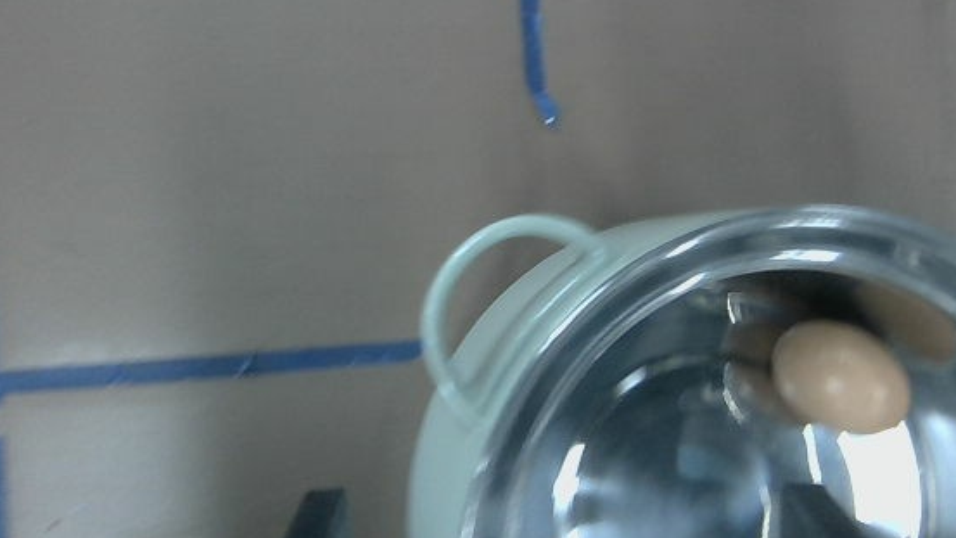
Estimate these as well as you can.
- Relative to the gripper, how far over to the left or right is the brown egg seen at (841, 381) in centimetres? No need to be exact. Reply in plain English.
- Looks like 12 centimeters to the right.
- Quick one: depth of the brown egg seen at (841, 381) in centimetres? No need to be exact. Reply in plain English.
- Close to 31 centimeters.
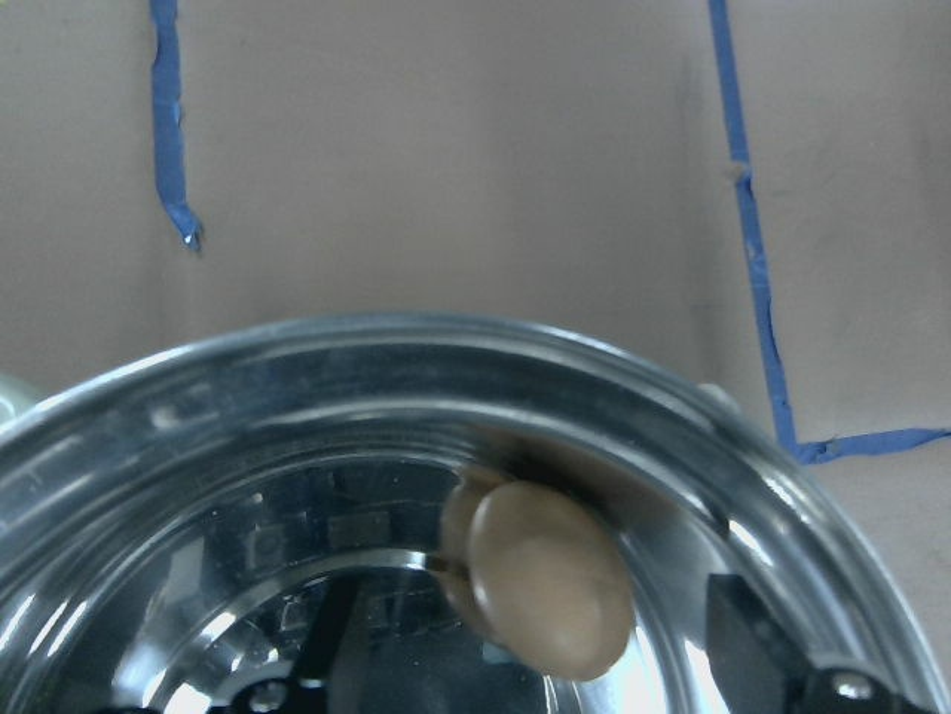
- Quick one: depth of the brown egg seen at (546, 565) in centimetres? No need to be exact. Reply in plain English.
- Close to 18 centimeters.
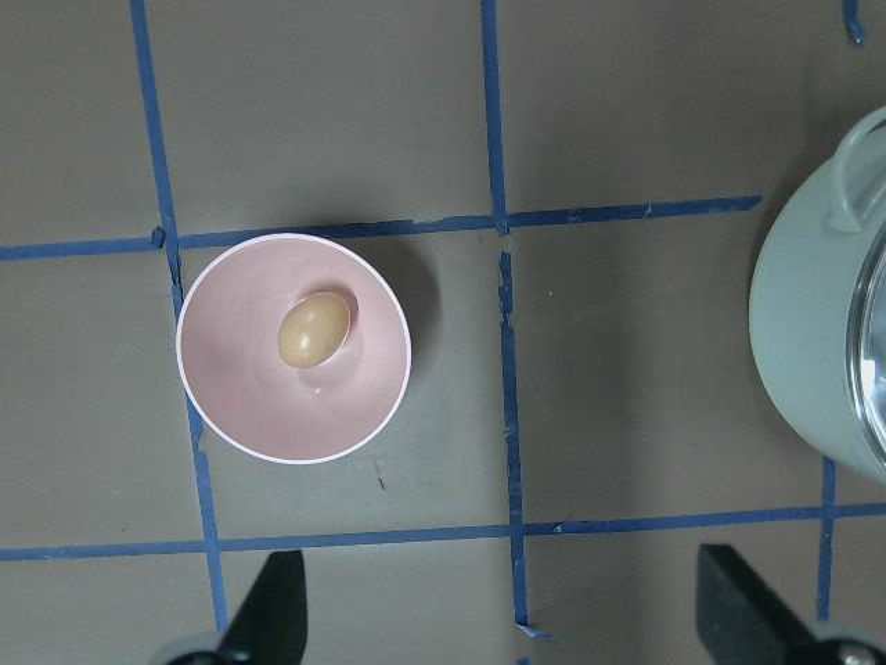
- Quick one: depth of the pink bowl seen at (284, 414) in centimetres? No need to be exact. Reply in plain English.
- Close to 45 centimeters.
